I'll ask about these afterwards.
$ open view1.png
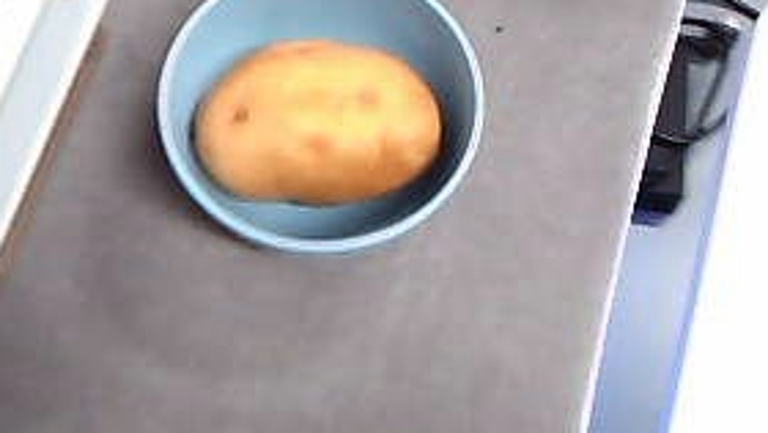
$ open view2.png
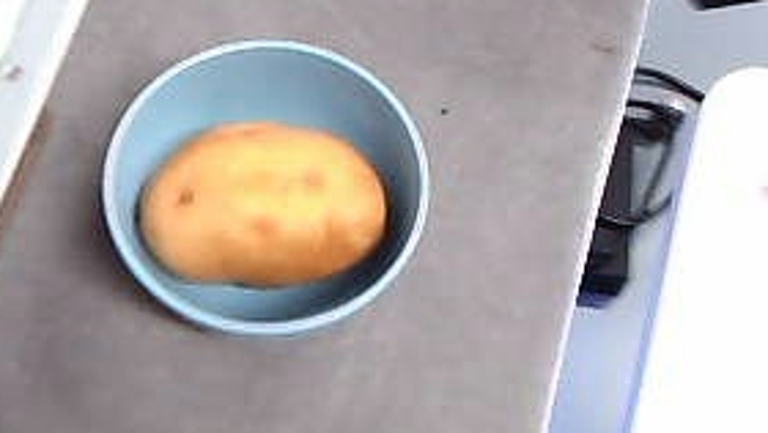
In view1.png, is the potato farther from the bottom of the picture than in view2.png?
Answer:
yes
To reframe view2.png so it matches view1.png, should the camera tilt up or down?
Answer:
down
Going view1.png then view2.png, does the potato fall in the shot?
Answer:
yes
